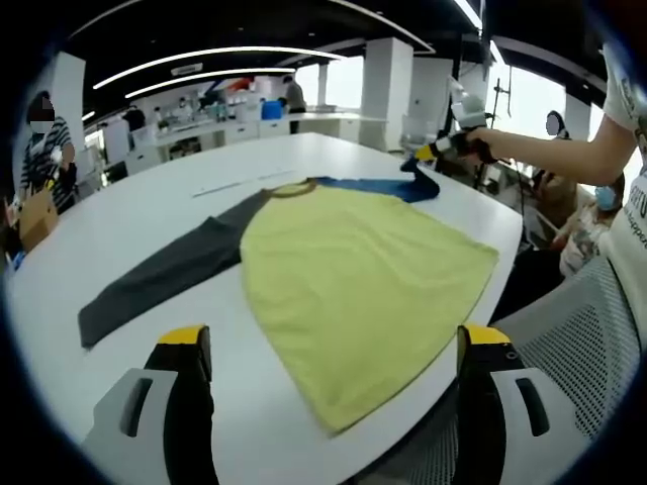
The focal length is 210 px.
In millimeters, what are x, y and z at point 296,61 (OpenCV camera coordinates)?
(-1039, -5124, 4524)

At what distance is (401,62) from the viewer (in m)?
2.93

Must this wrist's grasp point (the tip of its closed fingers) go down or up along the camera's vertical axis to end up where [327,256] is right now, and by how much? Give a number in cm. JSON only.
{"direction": "up", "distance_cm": 2.8}

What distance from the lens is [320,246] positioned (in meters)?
0.31

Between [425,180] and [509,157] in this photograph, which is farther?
[425,180]

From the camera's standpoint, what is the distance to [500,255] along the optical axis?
30.9cm

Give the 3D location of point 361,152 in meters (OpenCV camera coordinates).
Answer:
(0.114, -0.350, 0.807)

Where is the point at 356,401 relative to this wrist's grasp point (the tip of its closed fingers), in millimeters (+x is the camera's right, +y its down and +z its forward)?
(22, 87, 19)

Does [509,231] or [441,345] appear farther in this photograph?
[509,231]

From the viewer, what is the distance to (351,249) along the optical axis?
1.018 ft

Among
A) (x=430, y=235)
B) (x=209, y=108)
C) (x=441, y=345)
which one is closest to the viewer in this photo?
(x=441, y=345)

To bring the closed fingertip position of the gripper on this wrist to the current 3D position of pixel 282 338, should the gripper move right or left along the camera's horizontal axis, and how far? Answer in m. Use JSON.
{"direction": "left", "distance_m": 0.048}

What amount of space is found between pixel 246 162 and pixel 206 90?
6030 millimetres

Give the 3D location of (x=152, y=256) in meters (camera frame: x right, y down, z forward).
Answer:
(-0.298, 0.028, 0.260)

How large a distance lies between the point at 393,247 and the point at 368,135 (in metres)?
4.06

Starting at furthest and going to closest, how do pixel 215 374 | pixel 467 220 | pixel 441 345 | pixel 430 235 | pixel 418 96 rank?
pixel 418 96
pixel 467 220
pixel 430 235
pixel 441 345
pixel 215 374

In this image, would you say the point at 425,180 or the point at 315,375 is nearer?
the point at 315,375

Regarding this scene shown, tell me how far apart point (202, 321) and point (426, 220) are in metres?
0.40

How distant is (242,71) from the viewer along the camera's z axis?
4294 millimetres

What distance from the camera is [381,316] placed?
0.717 ft

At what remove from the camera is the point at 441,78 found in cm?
301.9

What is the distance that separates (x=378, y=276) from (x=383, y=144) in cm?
397.1

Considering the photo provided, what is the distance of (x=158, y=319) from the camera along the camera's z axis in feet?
0.61

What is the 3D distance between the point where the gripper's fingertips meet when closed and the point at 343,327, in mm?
94

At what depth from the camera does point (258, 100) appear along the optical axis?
6.564ft

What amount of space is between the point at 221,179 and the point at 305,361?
0.53 meters

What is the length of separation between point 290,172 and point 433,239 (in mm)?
418
